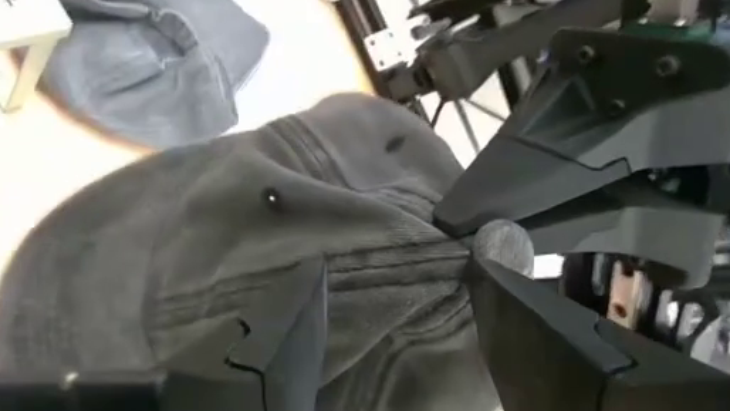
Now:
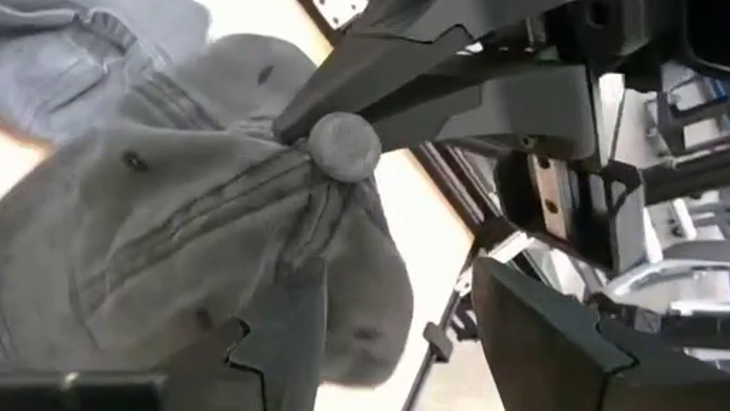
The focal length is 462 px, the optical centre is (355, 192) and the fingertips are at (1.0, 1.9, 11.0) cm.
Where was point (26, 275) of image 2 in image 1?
[103, 267]
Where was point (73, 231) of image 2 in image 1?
[167, 240]
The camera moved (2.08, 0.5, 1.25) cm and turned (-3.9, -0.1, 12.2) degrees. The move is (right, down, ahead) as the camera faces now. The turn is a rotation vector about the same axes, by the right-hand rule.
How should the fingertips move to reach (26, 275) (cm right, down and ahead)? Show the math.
Same point in image 1: (103, 267)
Lens distortion: small
Without the rotation = (103, 267) rotated by (3.9, 0.1, -12.2) degrees = (125, 286)
Shift in x = 125 - 26 = 99 px
Pixels from centre = 125 - 355 = -230 px
Depth = (focal length * move right - pixels from centre * move ahead) / shift = (462 * 2.08 - (-230) * 1.25) / 99 = (960.96 - (-287.5)) / 99 = 1248.46 / 99 = 12.6 cm
Right of the camera = (x - centre x) * depth / focal length = (26 - 355) * 12.6 / 462 = -9.0 cm
Down from the camera = (y - centre y) * depth / focal length = (275 - 192) * 12.6 / 462 = 2.3 cm
Offset = (right, down, depth) - fingertips = (-9.0, 2.3, 12.6) - (1.0, 1.9, 11.0) = (-10.0, 0.4, 1.6) cm
Would the fingertips close on that exact spot? no
